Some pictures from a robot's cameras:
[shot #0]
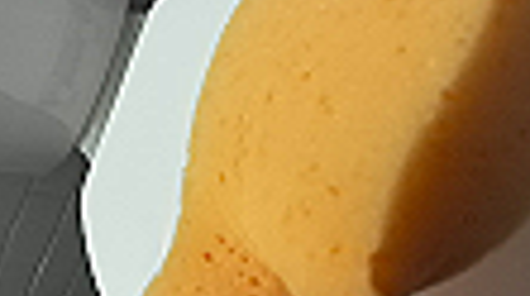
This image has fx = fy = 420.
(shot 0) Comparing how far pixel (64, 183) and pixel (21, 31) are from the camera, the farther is pixel (64, 183).
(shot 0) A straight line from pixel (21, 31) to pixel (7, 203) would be 44.7 cm long.
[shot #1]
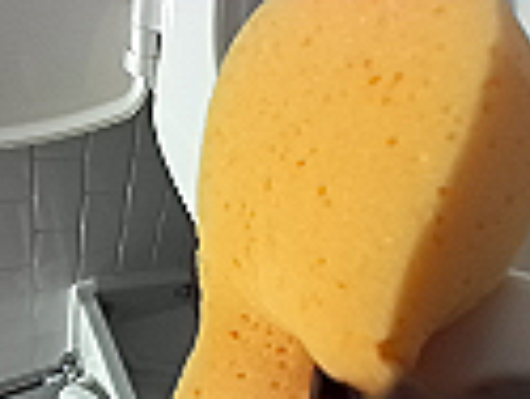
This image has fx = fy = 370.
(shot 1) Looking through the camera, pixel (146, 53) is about 32.1 cm away.
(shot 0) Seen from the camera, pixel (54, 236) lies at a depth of 84.6 cm.
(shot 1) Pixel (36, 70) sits 31.4 cm from the camera.
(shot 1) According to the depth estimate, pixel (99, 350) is 72.5 cm from the camera.
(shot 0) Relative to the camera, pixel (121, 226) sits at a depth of 44.8 cm.
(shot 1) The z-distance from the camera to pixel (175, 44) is 30.2 cm.
